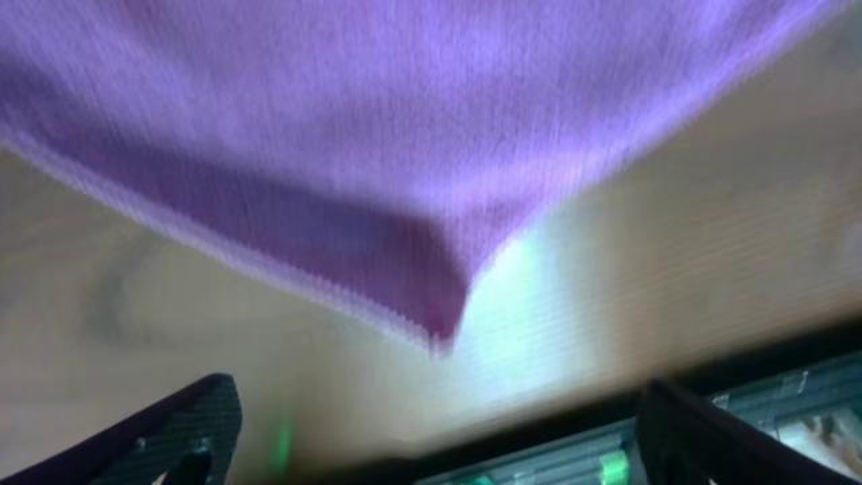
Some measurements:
<question>The purple cloth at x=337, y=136: still ahead of the fingertips after they advance 0.2 meters in the direction they face? Return a boolean.</question>
<answer>false</answer>
<question>L/R offset to the purple cloth from the tips?</question>
<answer>0.032 meters to the left</answer>
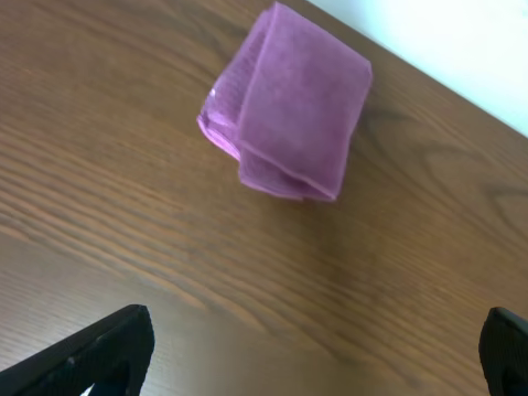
<question>The purple cloth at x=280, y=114: still ahead of the fingertips after they advance 0.5 meters in the direction they face? Return a boolean.</question>
<answer>false</answer>
<question>L/R offset to the purple cloth from the tips?</question>
<answer>0.028 meters to the left</answer>
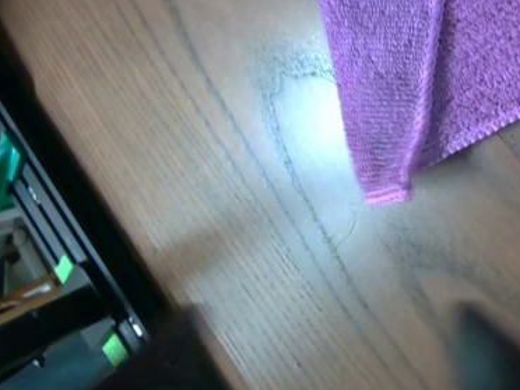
<question>The purple cloth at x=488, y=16: still ahead of the fingertips after they advance 0.1 meters in the direction they face? Return a boolean.</question>
<answer>false</answer>
<question>L/R offset to the purple cloth from the tips?</question>
<answer>0.051 meters to the right</answer>
